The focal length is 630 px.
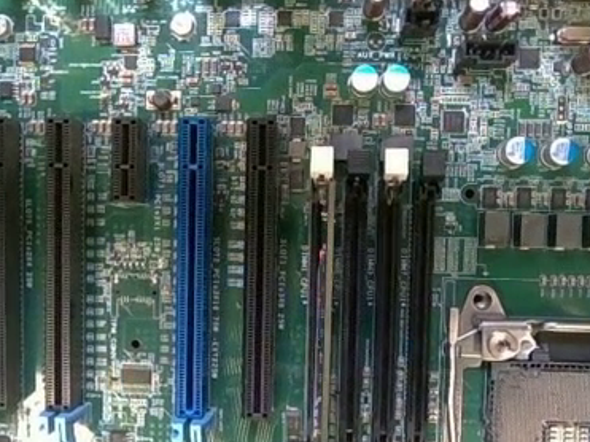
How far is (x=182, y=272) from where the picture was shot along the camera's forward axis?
18.6 centimetres

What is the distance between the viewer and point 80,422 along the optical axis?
19.5cm

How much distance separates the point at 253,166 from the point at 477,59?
0.236ft

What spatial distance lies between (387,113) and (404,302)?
0.058m

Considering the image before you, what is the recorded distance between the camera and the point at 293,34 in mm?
196

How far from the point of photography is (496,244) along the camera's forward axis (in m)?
0.189

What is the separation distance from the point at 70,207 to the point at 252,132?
6.0 cm

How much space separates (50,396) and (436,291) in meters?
0.123

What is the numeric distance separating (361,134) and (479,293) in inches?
2.38

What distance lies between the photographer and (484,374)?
19.0 cm

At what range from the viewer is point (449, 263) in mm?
192

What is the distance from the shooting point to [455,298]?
0.192m

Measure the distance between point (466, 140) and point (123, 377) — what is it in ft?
0.425

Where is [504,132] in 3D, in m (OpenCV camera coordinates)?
(0.063, -0.026, 0.193)

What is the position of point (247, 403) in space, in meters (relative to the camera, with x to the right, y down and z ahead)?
(-0.014, 0.055, 0.185)

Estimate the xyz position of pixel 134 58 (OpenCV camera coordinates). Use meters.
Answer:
(-0.050, -0.050, 0.197)

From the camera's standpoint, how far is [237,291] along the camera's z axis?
0.637ft

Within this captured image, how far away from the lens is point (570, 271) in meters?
0.191
